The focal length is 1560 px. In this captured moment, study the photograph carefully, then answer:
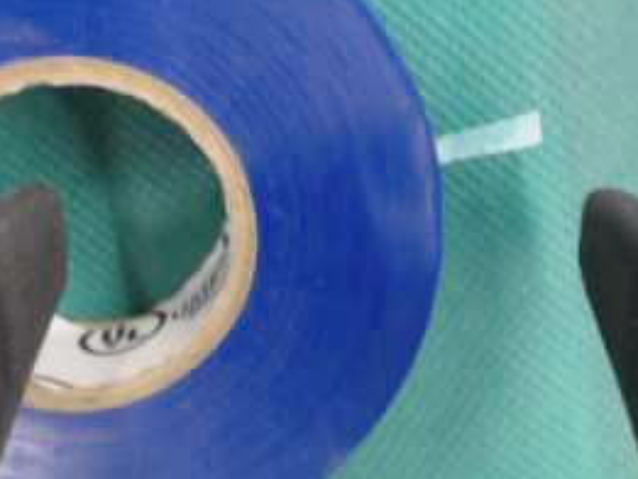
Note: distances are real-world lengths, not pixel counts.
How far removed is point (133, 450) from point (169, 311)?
1.7 cm

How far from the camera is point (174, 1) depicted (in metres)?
0.15

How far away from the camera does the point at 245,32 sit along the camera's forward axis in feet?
0.50

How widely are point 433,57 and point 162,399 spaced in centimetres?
4.9

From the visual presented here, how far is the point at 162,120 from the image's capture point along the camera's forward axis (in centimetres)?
17.3

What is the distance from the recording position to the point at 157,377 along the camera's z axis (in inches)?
6.39

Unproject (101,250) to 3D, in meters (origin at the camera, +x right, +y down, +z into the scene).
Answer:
(-0.025, 0.001, 0.177)

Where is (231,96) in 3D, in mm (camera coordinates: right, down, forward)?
(-9, -14, 153)

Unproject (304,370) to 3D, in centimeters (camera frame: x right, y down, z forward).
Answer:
(-0.2, 1.4, 16.2)

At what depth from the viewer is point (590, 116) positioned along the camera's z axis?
180 mm

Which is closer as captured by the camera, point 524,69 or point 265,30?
point 265,30

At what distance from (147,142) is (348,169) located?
29mm

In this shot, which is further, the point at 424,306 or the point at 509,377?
the point at 509,377

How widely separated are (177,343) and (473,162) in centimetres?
4.1

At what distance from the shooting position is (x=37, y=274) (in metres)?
0.16

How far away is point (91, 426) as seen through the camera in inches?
6.42

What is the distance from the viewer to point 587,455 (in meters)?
0.19

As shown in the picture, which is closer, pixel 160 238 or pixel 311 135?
pixel 311 135

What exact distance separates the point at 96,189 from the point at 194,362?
2.6cm

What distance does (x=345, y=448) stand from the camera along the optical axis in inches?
6.48

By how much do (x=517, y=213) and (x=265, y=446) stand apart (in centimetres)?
4.1
